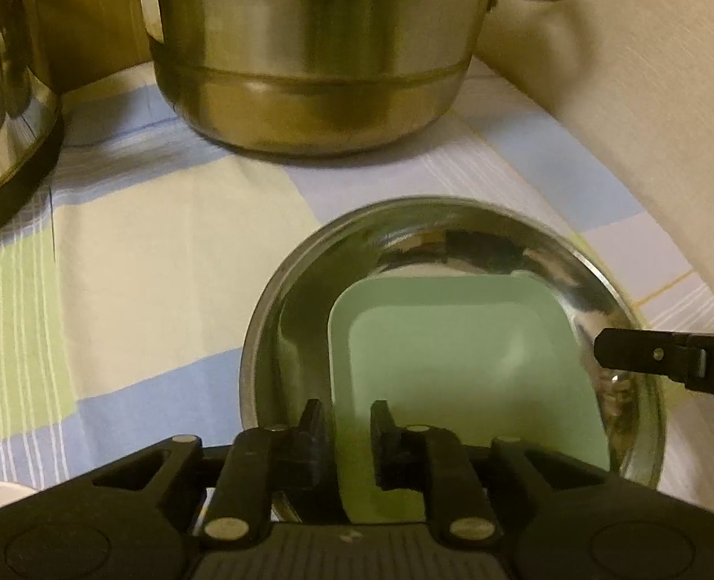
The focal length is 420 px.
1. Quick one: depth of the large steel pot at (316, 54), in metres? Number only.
0.206
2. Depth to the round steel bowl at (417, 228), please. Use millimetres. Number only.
223
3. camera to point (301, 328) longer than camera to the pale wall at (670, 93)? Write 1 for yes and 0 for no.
0
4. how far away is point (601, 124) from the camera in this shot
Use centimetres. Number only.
34.7
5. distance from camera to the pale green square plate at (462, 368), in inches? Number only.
8.1
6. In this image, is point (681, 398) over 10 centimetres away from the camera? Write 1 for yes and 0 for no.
1
